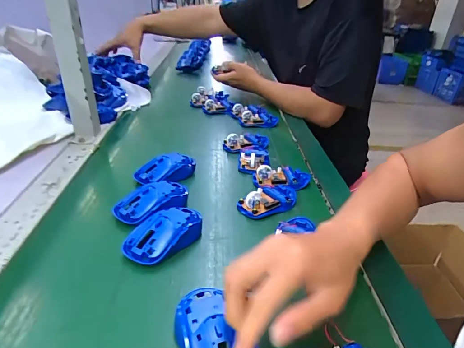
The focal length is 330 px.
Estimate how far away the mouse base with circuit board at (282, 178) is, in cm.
57.5
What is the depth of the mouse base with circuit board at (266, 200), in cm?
50.5
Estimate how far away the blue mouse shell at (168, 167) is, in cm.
55.6
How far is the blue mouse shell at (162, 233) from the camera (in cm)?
40.9
